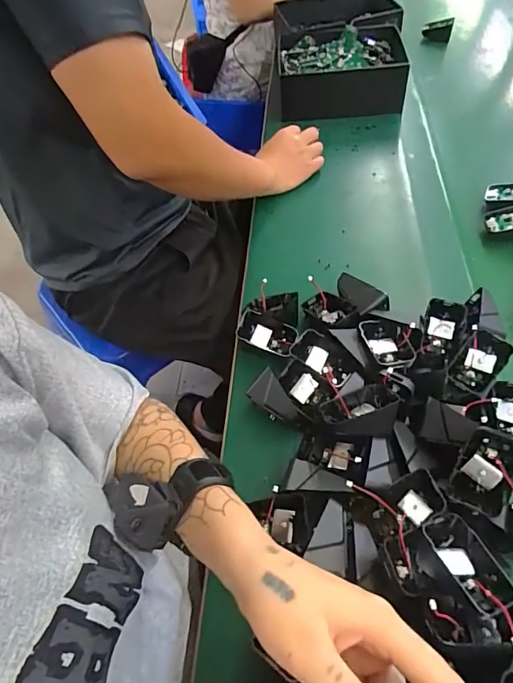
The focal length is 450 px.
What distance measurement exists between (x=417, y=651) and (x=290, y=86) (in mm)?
937

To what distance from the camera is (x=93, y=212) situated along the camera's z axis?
59.1cm

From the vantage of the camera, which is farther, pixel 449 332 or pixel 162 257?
pixel 162 257

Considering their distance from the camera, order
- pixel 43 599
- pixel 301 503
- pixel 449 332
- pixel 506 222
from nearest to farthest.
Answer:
1. pixel 43 599
2. pixel 301 503
3. pixel 449 332
4. pixel 506 222

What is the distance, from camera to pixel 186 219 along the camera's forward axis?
2.406 feet

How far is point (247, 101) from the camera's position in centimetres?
135.4

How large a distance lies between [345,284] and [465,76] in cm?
100.3

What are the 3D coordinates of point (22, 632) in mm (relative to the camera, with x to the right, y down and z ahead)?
(-113, 141, 216)

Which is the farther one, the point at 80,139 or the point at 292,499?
the point at 80,139

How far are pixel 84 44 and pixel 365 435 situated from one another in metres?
0.488

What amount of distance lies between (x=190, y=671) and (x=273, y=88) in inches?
37.61

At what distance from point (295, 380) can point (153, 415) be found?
6.37 inches

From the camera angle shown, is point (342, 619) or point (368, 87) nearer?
point (342, 619)

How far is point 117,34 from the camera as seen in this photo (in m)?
0.465

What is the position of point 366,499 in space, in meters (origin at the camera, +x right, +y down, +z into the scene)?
(0.103, 0.148, 0.419)

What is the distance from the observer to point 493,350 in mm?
486

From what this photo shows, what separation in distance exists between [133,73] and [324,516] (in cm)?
48.8

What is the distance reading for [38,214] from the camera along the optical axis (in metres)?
0.606

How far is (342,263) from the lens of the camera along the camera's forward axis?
62.0cm

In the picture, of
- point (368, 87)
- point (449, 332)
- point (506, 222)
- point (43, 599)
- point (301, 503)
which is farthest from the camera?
point (368, 87)

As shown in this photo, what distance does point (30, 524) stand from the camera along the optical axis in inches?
9.09

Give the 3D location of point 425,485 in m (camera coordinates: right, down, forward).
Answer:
(0.142, 0.122, 0.378)

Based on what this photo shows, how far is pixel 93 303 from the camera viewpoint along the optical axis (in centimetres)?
69.1
